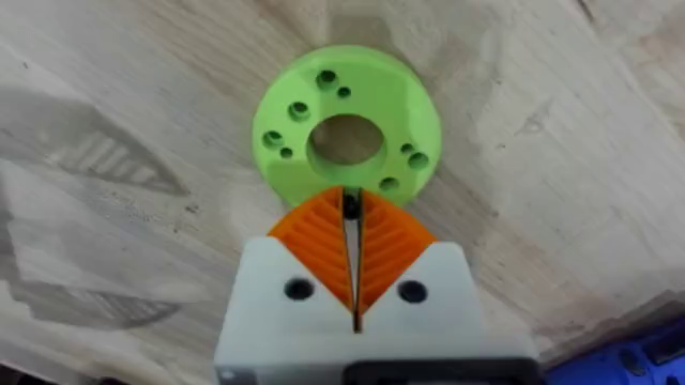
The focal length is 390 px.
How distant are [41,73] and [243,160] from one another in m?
0.100

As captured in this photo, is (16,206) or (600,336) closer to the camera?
(16,206)

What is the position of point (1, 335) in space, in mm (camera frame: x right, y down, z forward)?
(-258, 111, 292)

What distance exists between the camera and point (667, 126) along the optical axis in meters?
0.197

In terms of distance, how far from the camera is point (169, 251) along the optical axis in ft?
0.805

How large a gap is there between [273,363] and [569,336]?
27.6cm

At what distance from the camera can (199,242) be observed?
0.790ft

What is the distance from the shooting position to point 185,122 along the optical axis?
0.197m

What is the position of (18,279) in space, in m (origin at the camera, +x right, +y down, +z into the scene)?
(-0.219, 0.062, 0.260)

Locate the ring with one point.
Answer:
(345, 122)

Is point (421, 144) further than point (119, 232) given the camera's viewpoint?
No

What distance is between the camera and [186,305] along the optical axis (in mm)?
273

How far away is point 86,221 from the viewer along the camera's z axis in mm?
233

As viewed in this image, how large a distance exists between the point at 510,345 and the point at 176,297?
237 millimetres

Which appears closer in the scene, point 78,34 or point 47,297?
point 78,34

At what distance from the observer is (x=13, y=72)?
0.600ft

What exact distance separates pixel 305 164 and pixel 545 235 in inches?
5.95

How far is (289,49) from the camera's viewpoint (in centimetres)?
17.7
